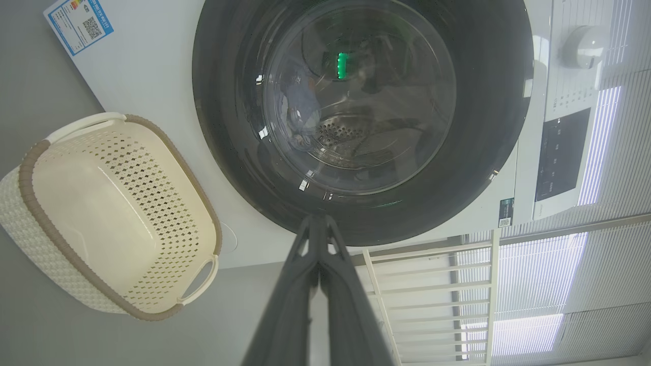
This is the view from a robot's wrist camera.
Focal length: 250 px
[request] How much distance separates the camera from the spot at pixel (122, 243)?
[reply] As far as I can tell, the spot at pixel (122, 243) is 46 centimetres from the camera.
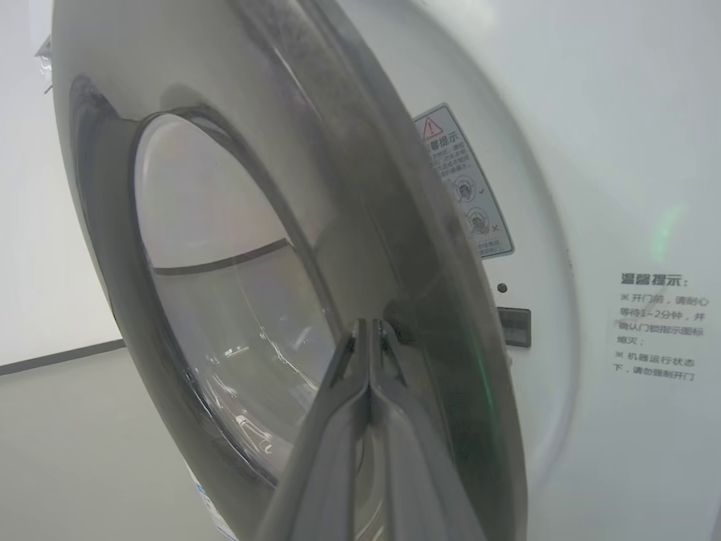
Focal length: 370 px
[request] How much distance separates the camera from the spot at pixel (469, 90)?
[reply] As far as I can tell, the spot at pixel (469, 90) is 19 centimetres from the camera.
